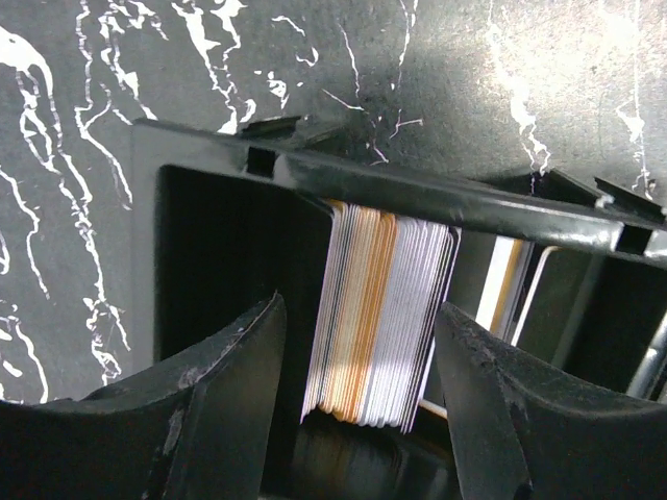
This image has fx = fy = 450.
Q: How much distance separates the camera from pixel <298, 406>? Measure in centimeters.
A: approx. 17.1 centimetres
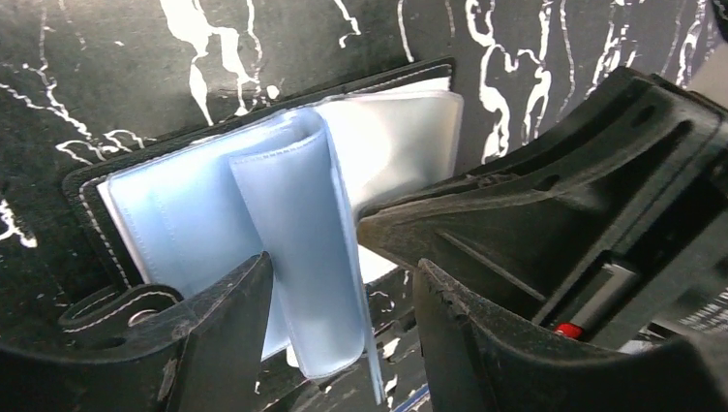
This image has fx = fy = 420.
Q: How much distance separates the camera from pixel <420, 46>? Measure in centimeters.
A: approx. 18.8 centimetres
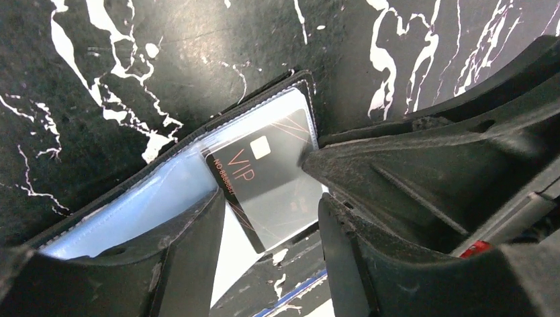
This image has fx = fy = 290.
Q: How much distance separates the camera from pixel <354, 289>? Measure in centimeters.
A: approx. 8.2 centimetres
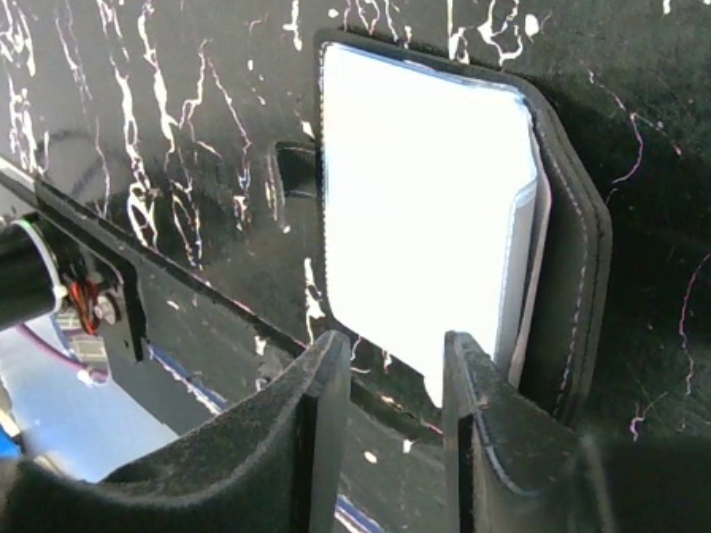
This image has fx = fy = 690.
Q: How much distance separates the camera from pixel <127, 249>? Measure in centimeters.
A: approx. 39.9 centimetres
